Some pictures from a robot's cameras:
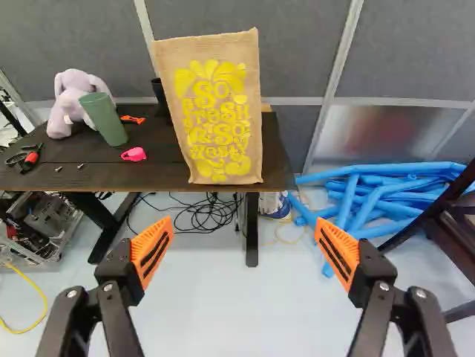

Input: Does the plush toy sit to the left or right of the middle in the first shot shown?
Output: left
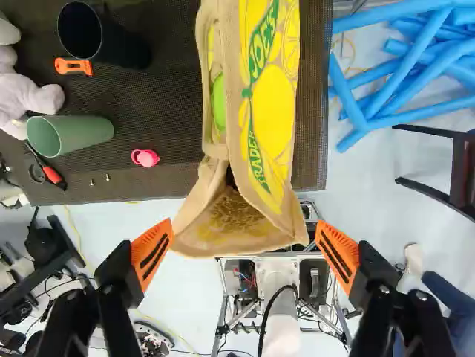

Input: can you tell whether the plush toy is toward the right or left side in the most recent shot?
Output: left
